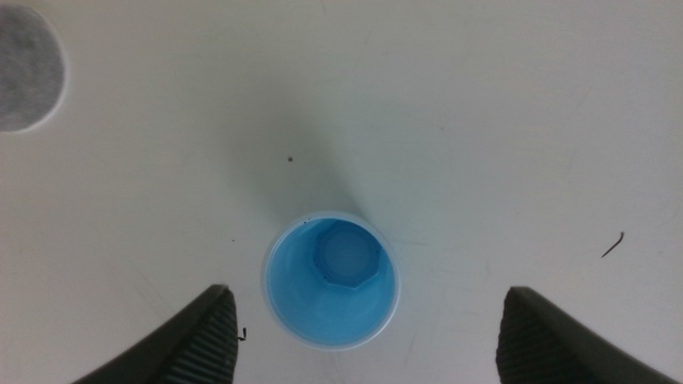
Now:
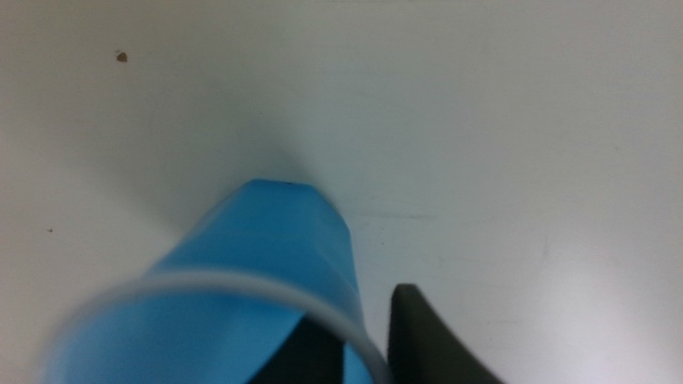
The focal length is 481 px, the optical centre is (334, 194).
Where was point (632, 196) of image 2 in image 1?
[533, 244]
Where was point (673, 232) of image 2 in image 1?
[560, 267]
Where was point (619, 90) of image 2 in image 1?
[519, 189]
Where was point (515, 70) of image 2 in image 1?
[468, 178]
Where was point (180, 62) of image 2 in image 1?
[318, 164]
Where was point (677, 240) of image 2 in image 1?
[563, 272]
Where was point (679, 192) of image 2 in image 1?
[558, 244]
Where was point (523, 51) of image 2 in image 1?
[471, 169]
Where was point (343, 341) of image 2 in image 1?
on the gripper
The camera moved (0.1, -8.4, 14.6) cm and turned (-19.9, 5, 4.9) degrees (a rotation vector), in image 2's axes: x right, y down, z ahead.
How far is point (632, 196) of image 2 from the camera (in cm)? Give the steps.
Same point in image 1: (533, 244)
Lens distortion: small
Corrected for the turn = (533, 244) rotated by (19.9, -5, -4.9) degrees = (487, 60)
Shift in x = 487 - 632 = -145 px
Pixels from centre = 487 - 334 = 153 px
Depth = (focal length * move right - pixels from centre * move ahead) / shift = (481 * 0.1 - 153 * 14.6) / (-145) = (48.1 - 2233.8) / (-145) = -2185.7 / (-145) = 15.1 cm
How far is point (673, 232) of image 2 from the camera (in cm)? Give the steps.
Same point in image 1: (560, 267)
Lens distortion: small
Corrected for the turn = (560, 267) rotated by (19.9, -5, -4.9) degrees = (511, 81)
Shift in x = 511 - 673 = -162 px
Pixels from centre = 511 - 334 = 177 px
Depth = (focal length * move right - pixels from centre * move ahead) / shift = (481 * 0.1 - 177 * 14.6) / (-162) = (48.1 - 2584.2) / (-162) = -2536.1 / (-162) = 15.7 cm
